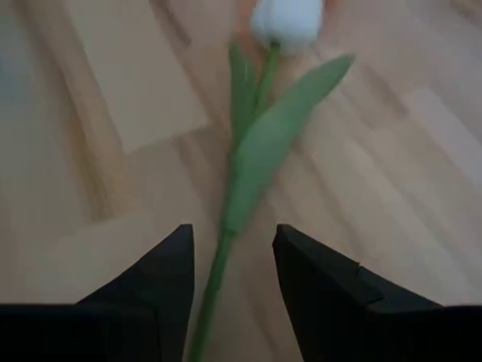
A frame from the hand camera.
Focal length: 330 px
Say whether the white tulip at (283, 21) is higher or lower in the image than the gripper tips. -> Higher
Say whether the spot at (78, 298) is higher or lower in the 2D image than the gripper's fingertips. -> Lower
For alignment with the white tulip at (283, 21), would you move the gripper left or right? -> Right
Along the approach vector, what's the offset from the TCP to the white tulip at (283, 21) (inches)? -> 3.0 inches
